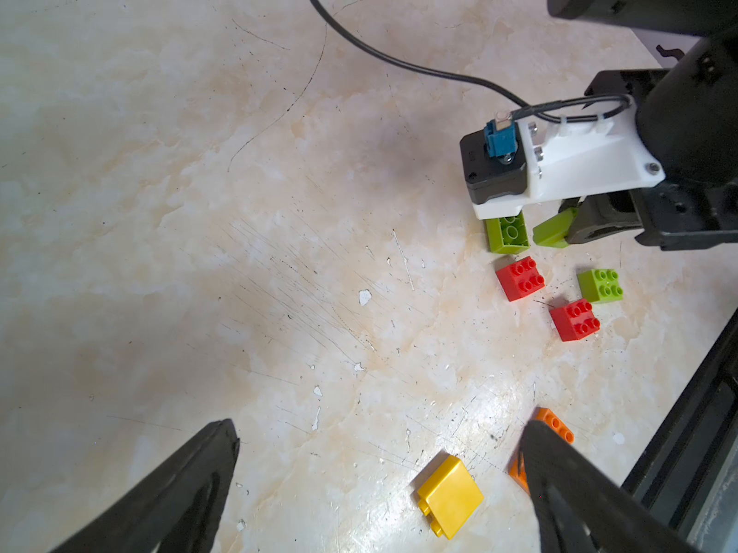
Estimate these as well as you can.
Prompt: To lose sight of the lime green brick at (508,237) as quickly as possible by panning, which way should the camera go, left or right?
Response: left

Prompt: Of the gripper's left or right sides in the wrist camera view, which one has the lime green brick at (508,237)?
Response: right

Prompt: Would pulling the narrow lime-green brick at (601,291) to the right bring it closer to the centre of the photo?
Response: no

